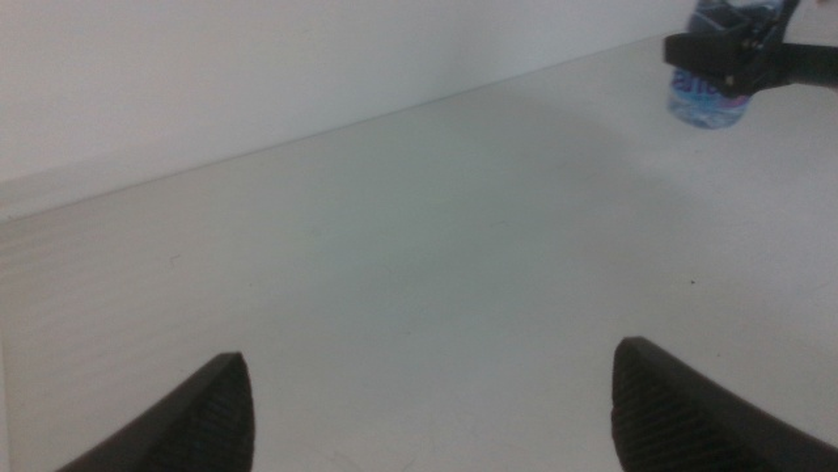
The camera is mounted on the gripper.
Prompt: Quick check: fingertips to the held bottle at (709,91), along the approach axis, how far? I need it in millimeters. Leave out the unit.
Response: 382

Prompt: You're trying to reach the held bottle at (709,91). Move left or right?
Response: right

